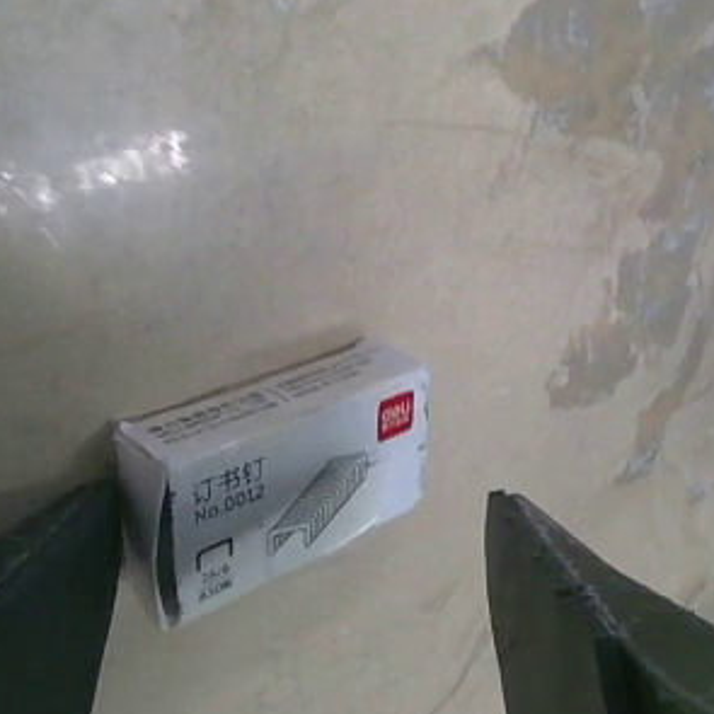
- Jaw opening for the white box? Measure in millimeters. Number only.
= 32
